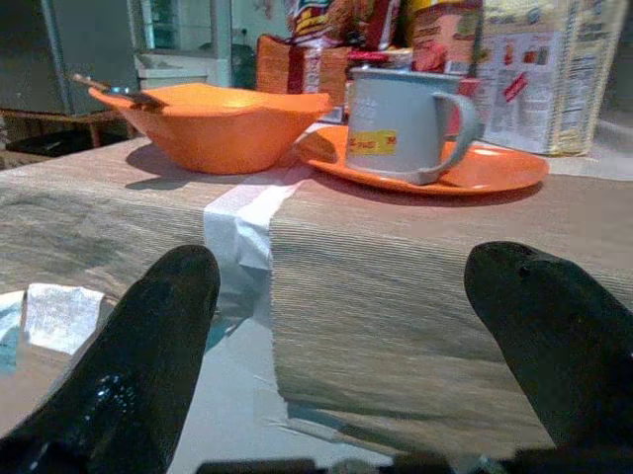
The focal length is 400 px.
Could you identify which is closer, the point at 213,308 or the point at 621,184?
the point at 213,308

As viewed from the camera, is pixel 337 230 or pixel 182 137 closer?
pixel 337 230

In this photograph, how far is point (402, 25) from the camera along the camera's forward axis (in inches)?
23.76

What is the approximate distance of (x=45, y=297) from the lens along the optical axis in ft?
1.058

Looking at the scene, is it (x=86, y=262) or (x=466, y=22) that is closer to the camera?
(x=86, y=262)

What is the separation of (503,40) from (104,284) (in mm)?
531

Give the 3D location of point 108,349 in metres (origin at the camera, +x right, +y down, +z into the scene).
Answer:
(-0.033, 0.018, 0.062)

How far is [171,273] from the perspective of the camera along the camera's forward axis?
8.2 centimetres

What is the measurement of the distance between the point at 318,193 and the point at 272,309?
93mm

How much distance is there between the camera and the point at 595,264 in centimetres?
21.4

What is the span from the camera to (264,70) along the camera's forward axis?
0.655 m

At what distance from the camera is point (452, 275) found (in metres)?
0.224

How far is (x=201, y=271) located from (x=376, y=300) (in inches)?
6.55

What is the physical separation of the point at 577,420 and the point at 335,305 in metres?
0.183

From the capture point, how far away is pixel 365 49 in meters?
0.598

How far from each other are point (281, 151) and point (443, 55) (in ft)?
0.870

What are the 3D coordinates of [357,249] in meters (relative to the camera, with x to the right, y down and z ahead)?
(0.023, 0.009, 0.234)

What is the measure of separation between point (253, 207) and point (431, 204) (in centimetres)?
12.6

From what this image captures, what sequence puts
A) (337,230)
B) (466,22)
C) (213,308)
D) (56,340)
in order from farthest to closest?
(466,22), (56,340), (337,230), (213,308)

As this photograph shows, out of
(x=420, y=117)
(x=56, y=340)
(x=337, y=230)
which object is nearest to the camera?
(x=337, y=230)

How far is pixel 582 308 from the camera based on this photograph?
0.067 meters

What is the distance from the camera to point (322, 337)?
25.9cm

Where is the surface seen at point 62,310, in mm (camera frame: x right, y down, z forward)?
(-207, 63, 322)
